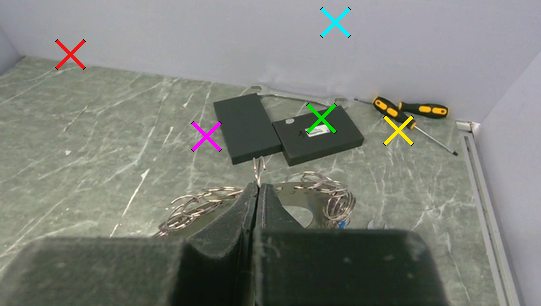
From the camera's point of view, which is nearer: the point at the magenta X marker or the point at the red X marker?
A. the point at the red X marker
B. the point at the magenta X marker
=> B. the point at the magenta X marker
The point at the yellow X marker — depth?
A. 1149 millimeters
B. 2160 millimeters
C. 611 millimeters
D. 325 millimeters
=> C. 611 millimeters
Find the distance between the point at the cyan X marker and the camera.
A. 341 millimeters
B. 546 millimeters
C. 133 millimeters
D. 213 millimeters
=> B. 546 millimeters
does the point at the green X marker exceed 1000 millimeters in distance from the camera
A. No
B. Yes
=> A. No
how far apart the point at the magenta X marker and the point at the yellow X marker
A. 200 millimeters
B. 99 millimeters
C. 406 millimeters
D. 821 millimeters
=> C. 406 millimeters
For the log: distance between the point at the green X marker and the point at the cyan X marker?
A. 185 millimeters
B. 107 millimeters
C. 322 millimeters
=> A. 185 millimeters
